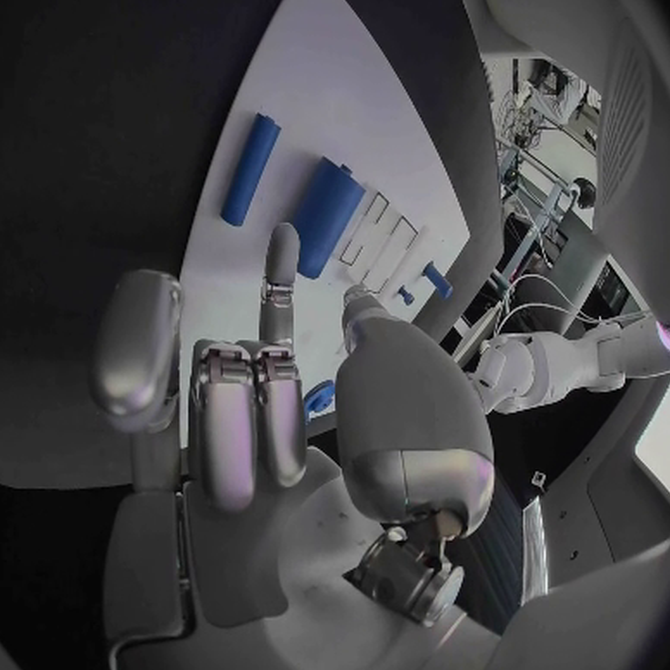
Operator: Give the depth of the point at (x=225, y=237) relative to the camera.
A) 26.6 cm
B) 6.5 cm
C) 13.1 cm
D) 54.2 cm
Robot: C) 13.1 cm
Operator: How far away from the viewer does the point at (x=417, y=218) sit?
A) 23.4 cm
B) 11.1 cm
Robot: A) 23.4 cm
Operator: Let me know the depth of the point at (x=320, y=166).
A) 6.8 cm
B) 12.6 cm
C) 3.6 cm
Robot: B) 12.6 cm
Operator: Assess if the point at (x=425, y=75) is at a larger distance from the camera than the point at (x=133, y=220).
A) No
B) Yes
Robot: B) Yes
Operator: For the log: distance between the point at (x=133, y=220) and the point at (x=417, y=218)?
A) 25.4 cm
B) 18.0 cm
C) 12.8 cm
D) 35.8 cm
Robot: A) 25.4 cm
